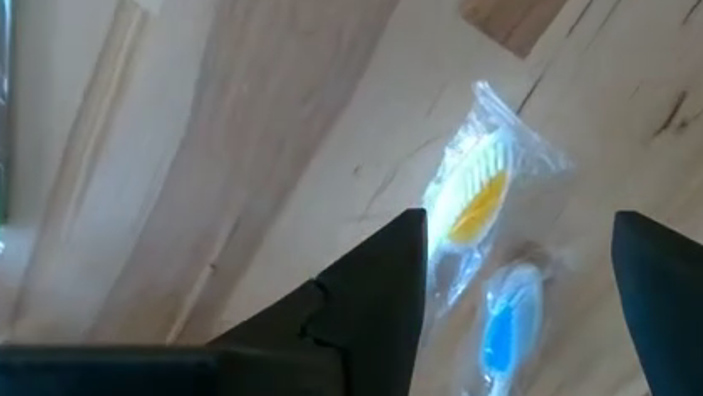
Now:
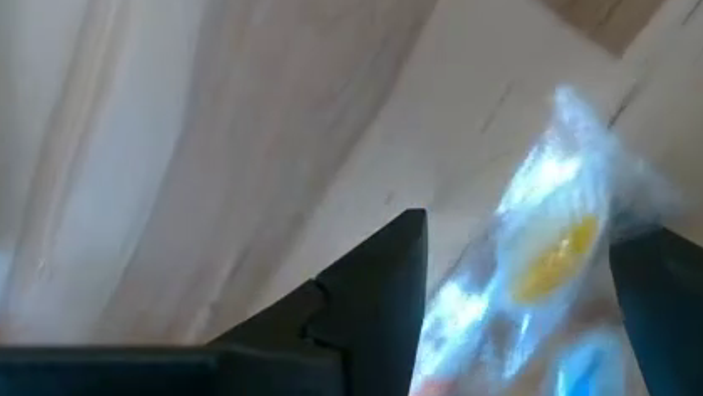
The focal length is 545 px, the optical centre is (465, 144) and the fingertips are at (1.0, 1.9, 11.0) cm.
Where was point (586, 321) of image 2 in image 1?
[507, 259]
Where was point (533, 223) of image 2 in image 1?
[464, 184]
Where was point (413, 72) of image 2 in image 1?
[372, 73]
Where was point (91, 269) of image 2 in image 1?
[106, 244]
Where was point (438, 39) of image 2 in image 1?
[390, 47]
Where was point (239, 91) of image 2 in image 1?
[236, 91]
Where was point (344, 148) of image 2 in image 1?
[321, 132]
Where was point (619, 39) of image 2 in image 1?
[523, 46]
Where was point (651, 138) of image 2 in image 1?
[547, 120]
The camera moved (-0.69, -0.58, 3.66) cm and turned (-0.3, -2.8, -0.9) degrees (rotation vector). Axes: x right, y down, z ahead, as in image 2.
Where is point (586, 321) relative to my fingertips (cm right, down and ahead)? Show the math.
Match in image 1: (507, 259)
Lens distortion: small
With the camera's turn undone = (507, 259) rotated by (0.3, 2.8, 0.9) degrees = (532, 257)
Disparity in y = 257 - 321 = -64 px
Pixels from centre = 257 - 144 = 113 px
Depth = (focal length · move down - pixels from centre · move ahead) / disparity = (545 · (-0.58) - 113 · 3.66) / (-64) = (-316.1 - 413.58) / (-64) = -729.68 / (-64) = 11.4 cm
Right of the camera = (x - centre x) · depth / focal length = (586 - 465) · 11.4 / 545 = 2.5 cm
Down from the camera = (y - centre y) · depth / focal length = (321 - 144) · 11.4 / 545 = 3.7 cm
Offset = (right, down, depth) - fingertips = (2.5, 3.7, 11.4) - (1.0, 1.9, 11.0) = (1.5, 1.8, 0.4) cm
Would closing now pinch that exact spot? no
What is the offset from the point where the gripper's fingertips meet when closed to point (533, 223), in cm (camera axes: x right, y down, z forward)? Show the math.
Match in image 1: (464, 184)
Lens distortion: small
With the camera's turn undone = (464, 184) rotated by (0.3, 2.8, 0.9) degrees = (490, 181)
Disparity in x = 490 - 533 = -43 px
Pixels from centre = 490 - 465 = 25 px
Depth = (focal length · move right - pixels from centre · move ahead) / disparity = (545 · (-0.69) - 25 · 3.66) / (-43) = (-376.05 - 91.5) / (-43) = -467.55 / (-43) = 10.9 cm
Right of the camera = (x - centre x) · depth / focal length = (533 - 465) · 10.9 / 545 = 1.4 cm
Down from the camera = (y - centre y) · depth / focal length = (223 - 144) · 10.9 / 545 = 1.6 cm
Offset = (right, down, depth) - fingertips = (1.4, 1.6, 10.9) - (1.0, 1.9, 11.0) = (0.4, -0.3, -0.1) cm
Would closing now pinch that exact spot? yes
